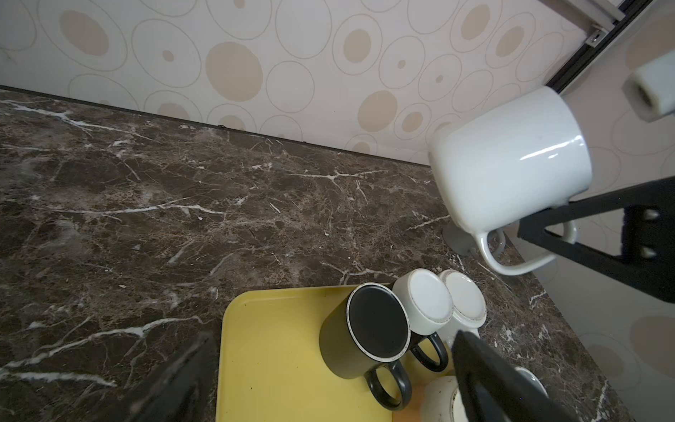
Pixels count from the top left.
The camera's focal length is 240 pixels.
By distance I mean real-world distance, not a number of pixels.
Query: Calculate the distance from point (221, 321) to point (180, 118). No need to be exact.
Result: 0.42 meters
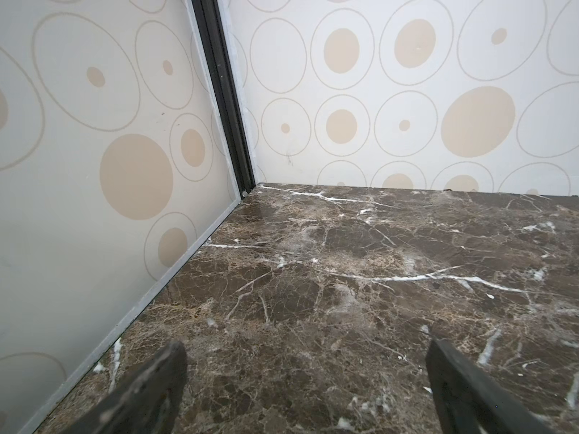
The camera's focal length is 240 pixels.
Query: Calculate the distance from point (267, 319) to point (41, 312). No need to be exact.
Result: 0.21 meters
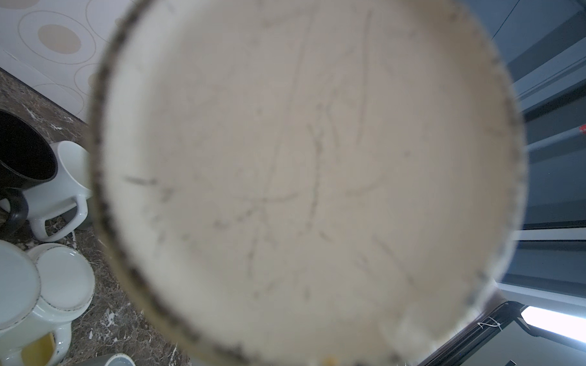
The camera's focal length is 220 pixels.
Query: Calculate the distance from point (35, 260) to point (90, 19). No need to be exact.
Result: 0.45 meters
